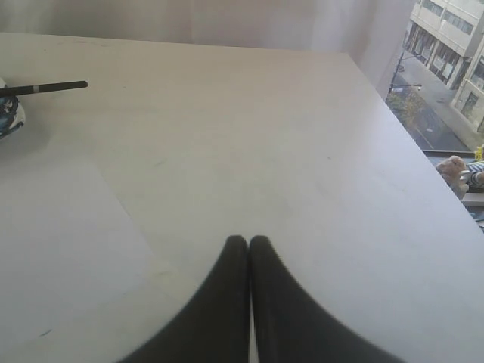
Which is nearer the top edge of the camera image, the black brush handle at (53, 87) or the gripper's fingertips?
The black brush handle at (53, 87) is nearer the top of the camera image than the gripper's fingertips.
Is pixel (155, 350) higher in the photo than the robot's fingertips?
No.
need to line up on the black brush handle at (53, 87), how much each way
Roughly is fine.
Needs 0.22 m to the left and 0.00 m up to point at the black brush handle at (53, 87).
